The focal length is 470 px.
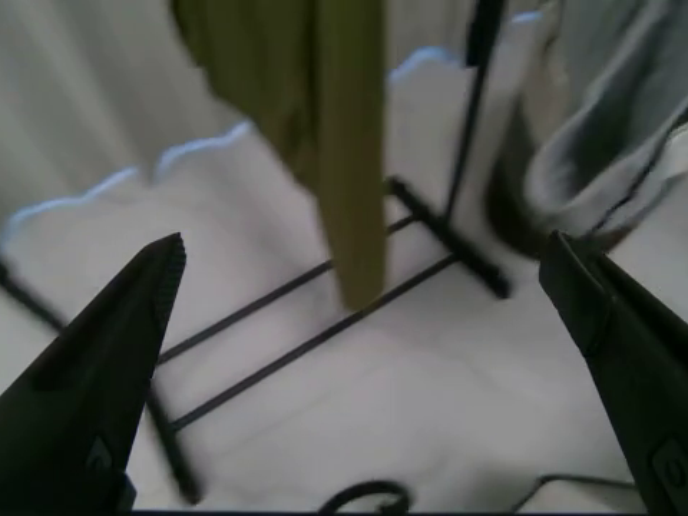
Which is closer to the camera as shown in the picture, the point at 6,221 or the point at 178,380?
the point at 178,380

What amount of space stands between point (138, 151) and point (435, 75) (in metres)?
0.90

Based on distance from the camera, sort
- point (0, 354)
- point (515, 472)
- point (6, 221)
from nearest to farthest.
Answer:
point (515, 472) < point (0, 354) < point (6, 221)

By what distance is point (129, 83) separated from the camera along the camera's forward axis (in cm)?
106.2

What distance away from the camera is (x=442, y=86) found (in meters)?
1.41

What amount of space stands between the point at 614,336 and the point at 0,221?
1327 millimetres

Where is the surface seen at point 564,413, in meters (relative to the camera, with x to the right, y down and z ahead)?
(0.399, 0.282, 0.853)

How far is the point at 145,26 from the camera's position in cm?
100.2

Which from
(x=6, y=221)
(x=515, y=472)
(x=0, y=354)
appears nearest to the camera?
(x=515, y=472)

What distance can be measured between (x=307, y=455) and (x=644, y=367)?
75.8 centimetres

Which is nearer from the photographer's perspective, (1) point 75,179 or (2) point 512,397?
(2) point 512,397

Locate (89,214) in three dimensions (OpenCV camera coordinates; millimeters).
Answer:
(-649, -112, 1160)

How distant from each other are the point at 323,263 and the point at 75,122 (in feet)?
2.22

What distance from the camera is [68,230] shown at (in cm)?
113.1

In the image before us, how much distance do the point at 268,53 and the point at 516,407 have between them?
2.418 ft

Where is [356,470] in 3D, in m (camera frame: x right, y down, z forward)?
(0.022, 0.370, 0.805)

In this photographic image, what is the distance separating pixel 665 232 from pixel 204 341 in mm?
1048

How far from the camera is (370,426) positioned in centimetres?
84.9

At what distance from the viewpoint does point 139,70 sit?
1065 millimetres

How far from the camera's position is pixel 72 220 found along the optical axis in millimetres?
1148

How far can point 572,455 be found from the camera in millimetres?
812

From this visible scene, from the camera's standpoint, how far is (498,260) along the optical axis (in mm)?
1048

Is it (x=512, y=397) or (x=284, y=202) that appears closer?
(x=512, y=397)
